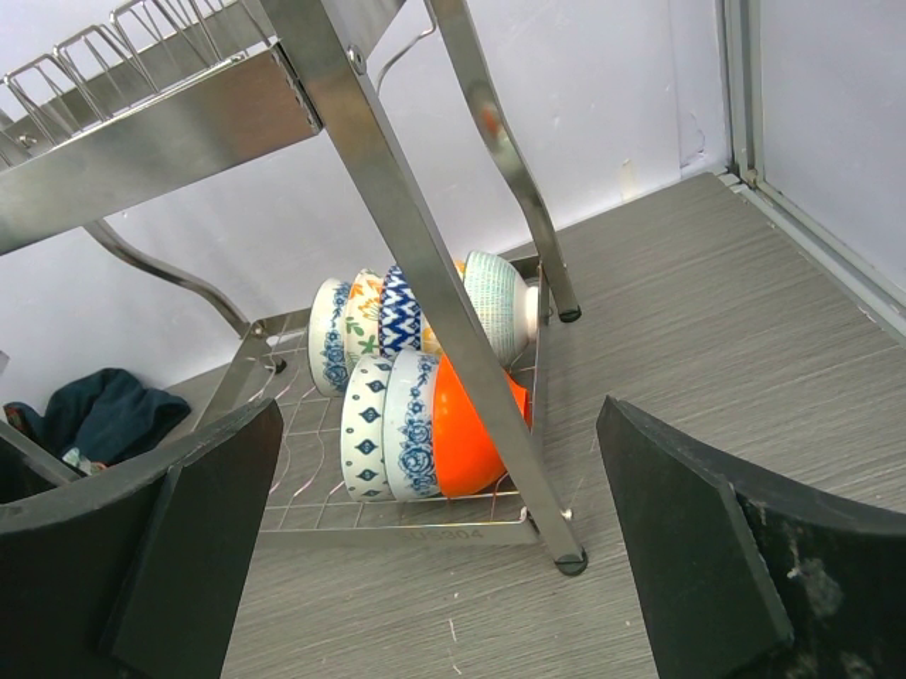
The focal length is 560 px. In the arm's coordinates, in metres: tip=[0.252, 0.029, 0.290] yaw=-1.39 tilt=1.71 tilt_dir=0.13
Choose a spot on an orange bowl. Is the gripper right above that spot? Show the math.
Orange bowl: pixel (467, 460)
Going straight down, the gripper lands: below the image
Offset right in the image ≈ -0.059 m
Offset up in the image ≈ 0.126 m
Image right, in the arm's axes = (cos(yaw), sin(yaw)) = (cos(-1.39), sin(-1.39)) = (0.180, -0.984)
Image up, in the arm's axes = (-sin(yaw), cos(yaw)) = (0.984, 0.180)
Move = offset right * image right + offset up * image up = -0.059 * (0.180, -0.984) + 0.126 * (0.984, 0.180) = (0.113, 0.081) m
Goal = tip + move = (0.252, 0.029) + (0.113, 0.081) = (0.365, 0.110) m
Length of the move = sqrt(0.113^2 + 0.081^2) = 0.139 m
Lined up (within 0.02 m)? 0.139 >= 0.02, so no
